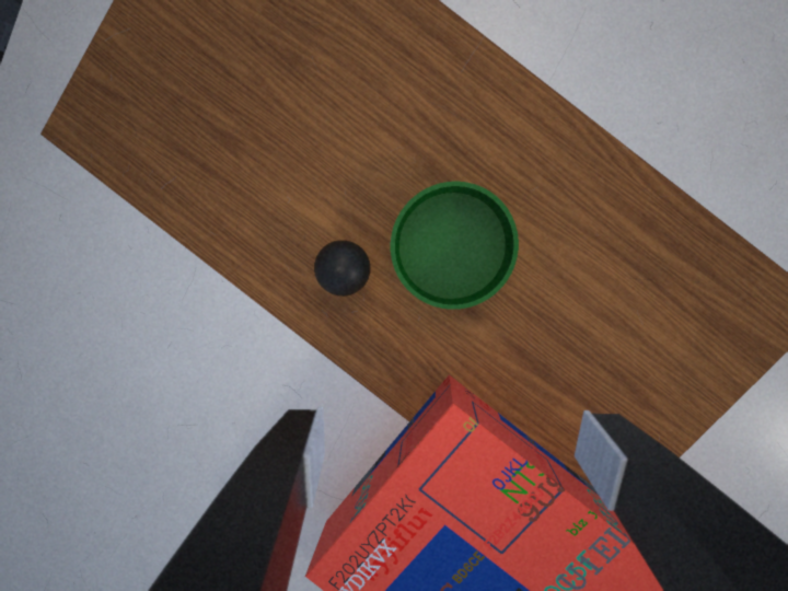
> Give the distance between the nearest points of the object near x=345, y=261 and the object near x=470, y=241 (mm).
17
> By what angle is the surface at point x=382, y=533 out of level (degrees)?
0
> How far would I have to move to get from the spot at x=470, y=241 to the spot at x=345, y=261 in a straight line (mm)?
92
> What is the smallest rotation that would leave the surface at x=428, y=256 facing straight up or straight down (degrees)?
0
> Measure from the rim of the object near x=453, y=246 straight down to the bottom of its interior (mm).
25
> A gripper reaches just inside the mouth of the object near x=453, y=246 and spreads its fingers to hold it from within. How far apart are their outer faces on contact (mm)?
78
